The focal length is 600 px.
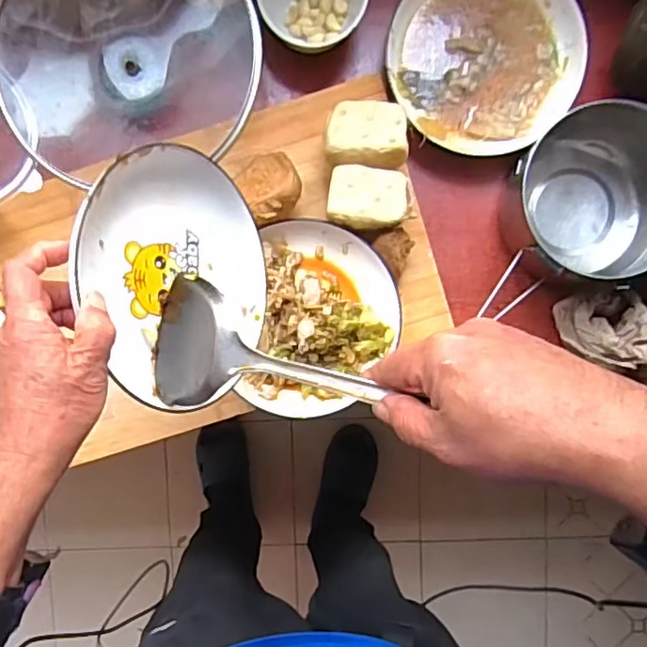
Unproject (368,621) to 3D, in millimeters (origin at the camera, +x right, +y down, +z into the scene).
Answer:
(49, 338, 636)

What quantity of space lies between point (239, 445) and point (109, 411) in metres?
0.74

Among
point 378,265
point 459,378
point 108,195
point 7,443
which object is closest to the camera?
point 459,378

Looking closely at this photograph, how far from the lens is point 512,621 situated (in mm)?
1386

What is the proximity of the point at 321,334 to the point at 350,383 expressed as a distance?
25.3cm

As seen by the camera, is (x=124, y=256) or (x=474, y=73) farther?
(x=474, y=73)

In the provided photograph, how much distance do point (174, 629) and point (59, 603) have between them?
0.93m

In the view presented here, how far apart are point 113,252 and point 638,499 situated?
377mm

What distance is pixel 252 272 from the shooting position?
563mm

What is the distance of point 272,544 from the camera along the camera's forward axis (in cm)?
138.4

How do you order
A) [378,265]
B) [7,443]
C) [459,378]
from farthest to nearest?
[378,265]
[7,443]
[459,378]

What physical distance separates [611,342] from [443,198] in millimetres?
238

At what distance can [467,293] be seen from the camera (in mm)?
691

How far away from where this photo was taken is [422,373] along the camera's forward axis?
320 mm

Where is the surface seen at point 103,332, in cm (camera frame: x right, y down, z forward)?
(-14.4, 0.9, 38.7)

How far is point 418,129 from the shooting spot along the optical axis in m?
0.67

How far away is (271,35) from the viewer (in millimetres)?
682

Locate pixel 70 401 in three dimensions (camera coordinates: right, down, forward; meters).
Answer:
(-0.162, 0.052, 0.369)

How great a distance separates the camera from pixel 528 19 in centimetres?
70.3

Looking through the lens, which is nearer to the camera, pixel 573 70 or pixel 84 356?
pixel 84 356

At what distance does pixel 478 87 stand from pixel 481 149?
64 mm

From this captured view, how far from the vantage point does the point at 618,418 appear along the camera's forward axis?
26.3 centimetres

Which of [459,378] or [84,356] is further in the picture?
[84,356]
